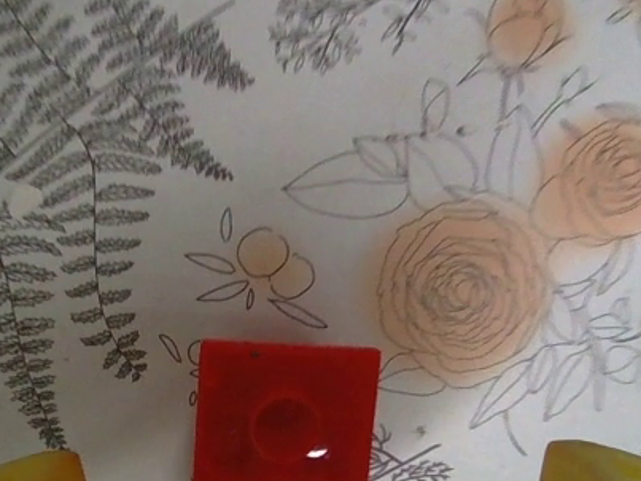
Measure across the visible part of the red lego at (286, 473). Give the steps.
Physical size: about 3.1 cm
Edge pixels: (195, 468), (366, 478)
Apparent size = sqrt((366 - 195)^2 + (478 - 468)^2) = 171 px
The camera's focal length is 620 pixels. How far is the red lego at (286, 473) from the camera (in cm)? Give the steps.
Depth = focal length * physical size / apparent size = 620 * 3.1 / 171 = 11.2 cm
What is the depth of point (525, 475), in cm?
14.0
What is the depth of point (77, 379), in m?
0.128
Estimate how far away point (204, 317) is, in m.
0.129
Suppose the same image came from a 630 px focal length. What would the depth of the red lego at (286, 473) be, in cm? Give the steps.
Depth = focal length * physical size / apparent size = 630 * 3.1 / 171 = 11.4 cm
